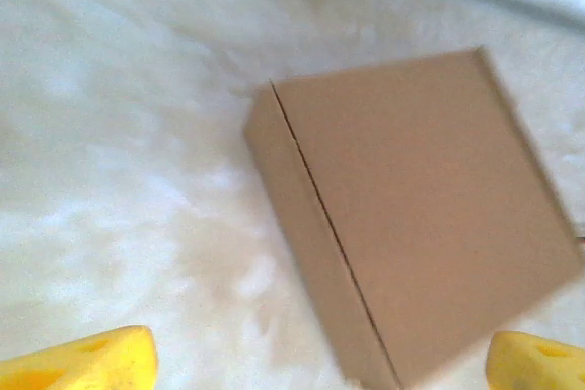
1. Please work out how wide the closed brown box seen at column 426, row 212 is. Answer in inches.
6.2 inches
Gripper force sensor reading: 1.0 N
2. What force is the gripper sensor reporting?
1.0 N
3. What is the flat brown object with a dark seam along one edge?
It is a closed box that looks like cardboard.
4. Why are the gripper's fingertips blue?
They aren't blue; the gripper's fingertips are yellow.
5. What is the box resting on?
A pale, mottled surface
